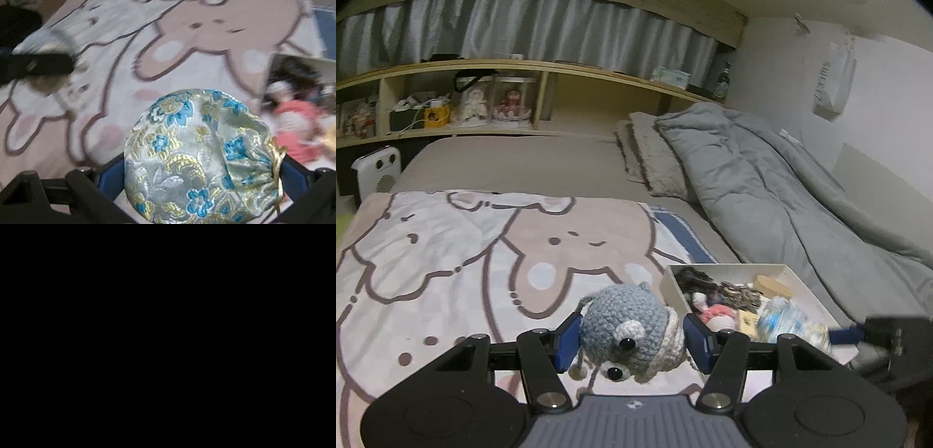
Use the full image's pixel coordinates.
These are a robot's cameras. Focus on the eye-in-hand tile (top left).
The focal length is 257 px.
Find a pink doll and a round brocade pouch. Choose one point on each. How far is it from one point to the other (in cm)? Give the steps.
Pink doll: pixel (293, 123), depth ≈ 29.5 cm
Round brocade pouch: pixel (196, 147), depth ≈ 12.0 cm
Offset in the image plane ≈ 10.9 cm
Depth offset = 29.5 - 12.0 = 17.5 cm
Distance = √(offset in the image plane² + depth offset²) = √(10.9² + 17.5²) = 20.6 cm
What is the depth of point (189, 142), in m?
0.121
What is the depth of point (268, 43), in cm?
48.1
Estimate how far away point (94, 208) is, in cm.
6.3
